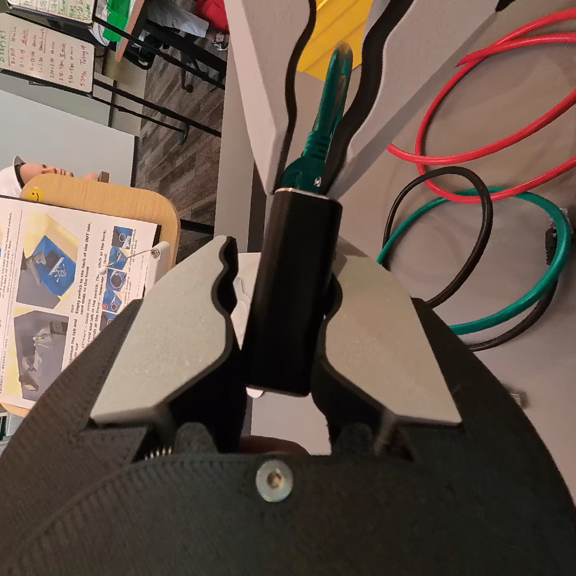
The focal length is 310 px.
closest between the spot at (93,38) and the spot at (422,21): spot at (422,21)
farther from camera (the spot at (241,81) vs the spot at (48,73)): spot at (48,73)
farther of the spot at (530,87) and the spot at (45,372): spot at (45,372)
the spot at (50,542) camera depth (millimeters): 45
